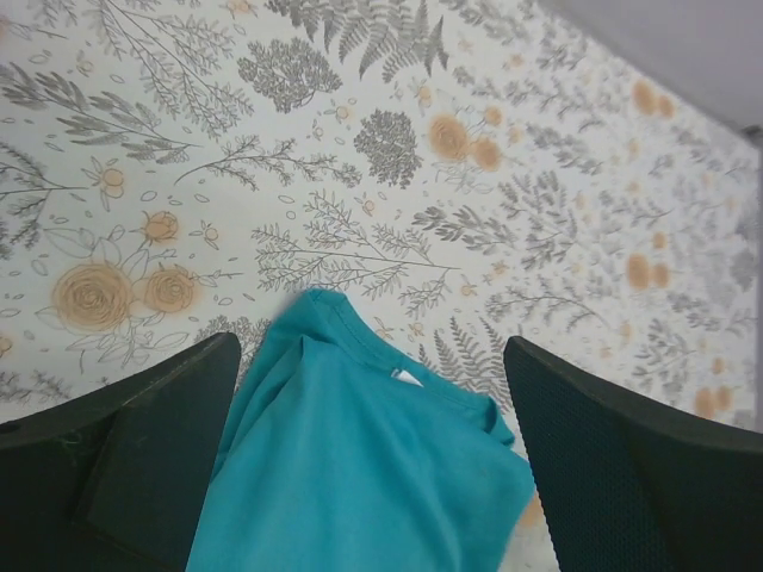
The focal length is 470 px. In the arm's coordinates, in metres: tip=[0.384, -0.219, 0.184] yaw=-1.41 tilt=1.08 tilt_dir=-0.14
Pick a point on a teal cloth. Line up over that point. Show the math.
Teal cloth: pixel (351, 467)
Where the gripper would land: (243, 348)
Gap right in the picture ≈ 0.061 m
Gap up in the picture ≈ -0.074 m
Picture right, in the arm's axes = (cos(yaw), sin(yaw)) = (cos(-1.41), sin(-1.41)) = (0.160, -0.987)
Picture up, in the arm's axes = (-sin(yaw), cos(yaw)) = (0.987, 0.160)
Move = gap right × picture right + gap up × picture up = 0.061 × (0.160, -0.987) + (-0.074) × (0.987, 0.160) = (-0.063, -0.072) m
Target = tip + move = (0.384, -0.219) + (-0.063, -0.072) = (0.321, -0.291) m
Distance to move = √((-0.063)² + (-0.072)²) = 0.096 m
Already lined up (within 0.02 m)? 0.096 ≥ 0.02, so no
